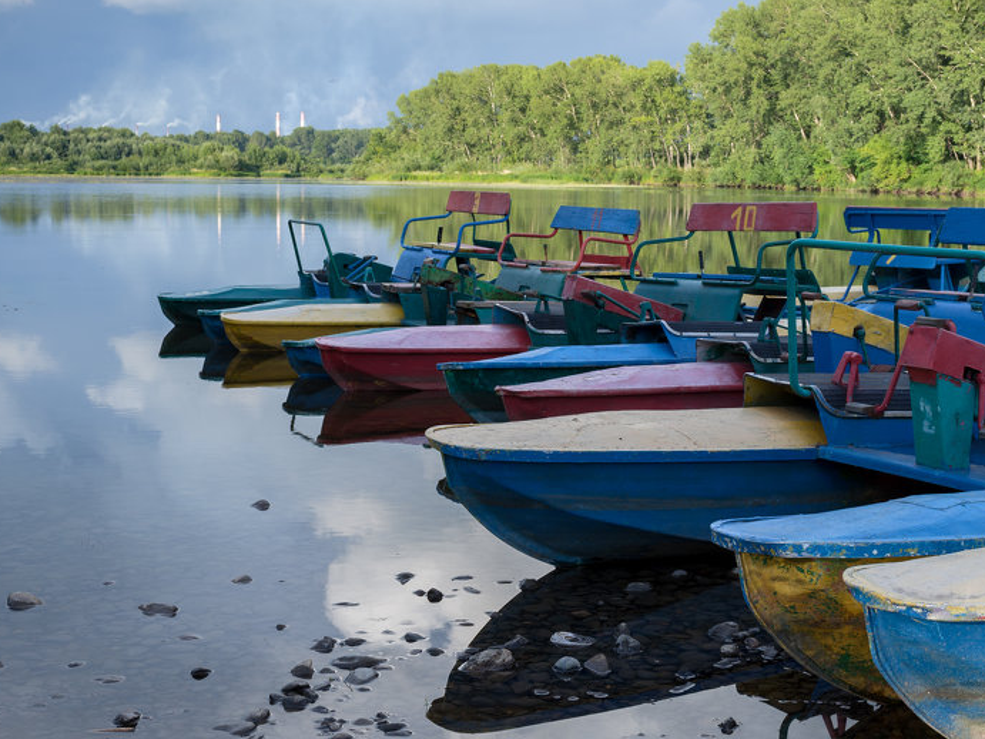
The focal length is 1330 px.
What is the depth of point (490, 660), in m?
6.89
